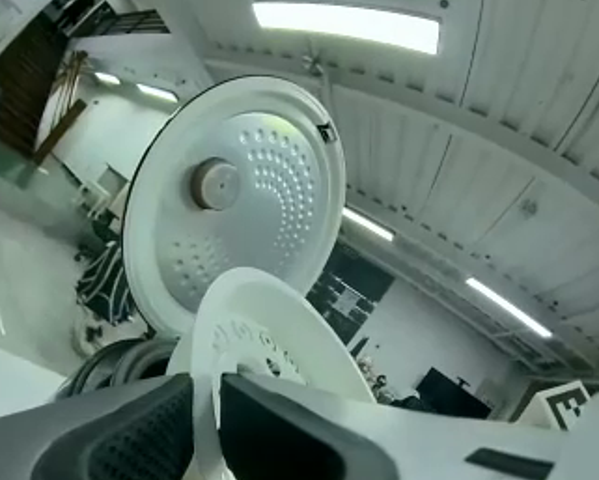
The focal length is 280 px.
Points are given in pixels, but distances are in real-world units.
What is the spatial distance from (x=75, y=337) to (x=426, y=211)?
11.954ft

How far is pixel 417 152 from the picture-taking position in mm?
2638

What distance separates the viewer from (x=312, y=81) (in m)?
2.267

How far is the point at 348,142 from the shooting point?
3163 mm

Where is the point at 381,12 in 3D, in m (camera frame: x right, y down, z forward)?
(0.481, -1.113, 1.230)

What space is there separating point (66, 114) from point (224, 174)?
456.4cm

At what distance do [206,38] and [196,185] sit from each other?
11.178 feet

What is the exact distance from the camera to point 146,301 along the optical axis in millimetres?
183

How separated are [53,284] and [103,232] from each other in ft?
3.321

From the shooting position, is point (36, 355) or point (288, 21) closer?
point (36, 355)

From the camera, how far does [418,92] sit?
201.6 centimetres

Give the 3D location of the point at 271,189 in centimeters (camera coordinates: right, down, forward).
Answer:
(-2.5, -4.8, 26.8)

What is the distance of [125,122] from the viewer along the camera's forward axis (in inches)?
135.86

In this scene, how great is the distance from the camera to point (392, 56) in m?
1.872

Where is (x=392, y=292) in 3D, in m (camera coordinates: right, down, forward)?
(1.581, 0.862, 4.855)

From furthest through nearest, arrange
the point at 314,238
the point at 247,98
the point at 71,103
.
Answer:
the point at 71,103, the point at 314,238, the point at 247,98

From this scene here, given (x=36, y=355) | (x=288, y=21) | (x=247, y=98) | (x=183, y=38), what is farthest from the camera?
(x=183, y=38)

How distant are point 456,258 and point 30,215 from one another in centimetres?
495.3

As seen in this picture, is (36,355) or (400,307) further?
(400,307)

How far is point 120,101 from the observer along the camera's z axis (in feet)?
11.517

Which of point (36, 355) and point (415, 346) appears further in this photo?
point (415, 346)

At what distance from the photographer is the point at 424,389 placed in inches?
168.26

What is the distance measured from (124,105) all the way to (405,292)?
547.7 centimetres
